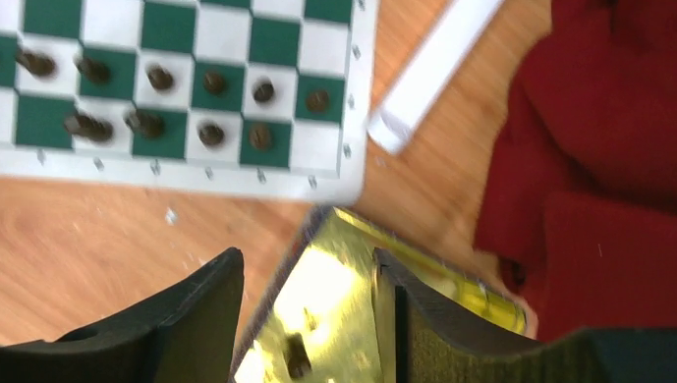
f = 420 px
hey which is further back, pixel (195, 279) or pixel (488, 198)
pixel (488, 198)
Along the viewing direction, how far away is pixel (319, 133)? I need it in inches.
~12.5 in
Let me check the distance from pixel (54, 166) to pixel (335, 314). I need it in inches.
~8.9 in
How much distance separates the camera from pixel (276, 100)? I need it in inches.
~12.2 in
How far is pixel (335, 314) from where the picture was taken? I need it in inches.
~12.7 in
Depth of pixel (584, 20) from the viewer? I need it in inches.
~13.0 in
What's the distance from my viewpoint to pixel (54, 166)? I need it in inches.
~10.9 in
